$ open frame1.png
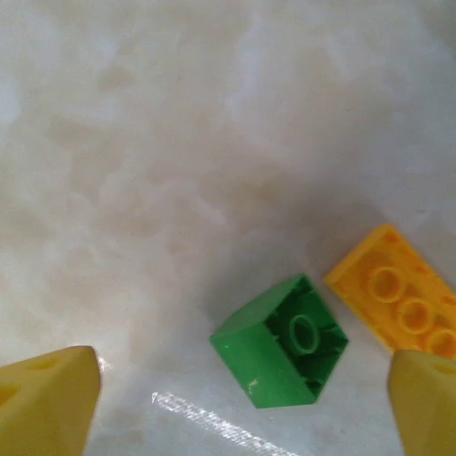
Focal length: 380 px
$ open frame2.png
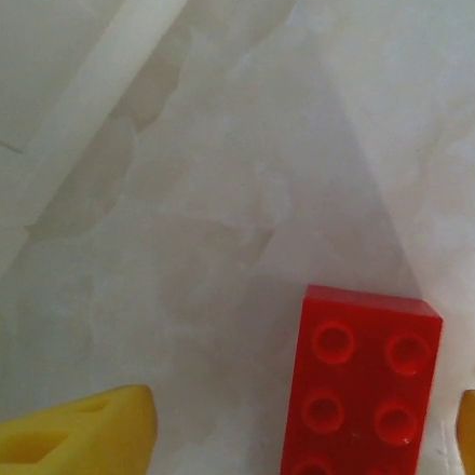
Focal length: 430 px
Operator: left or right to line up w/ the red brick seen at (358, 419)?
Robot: right
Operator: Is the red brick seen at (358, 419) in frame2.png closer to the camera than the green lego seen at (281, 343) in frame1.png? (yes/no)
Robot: yes
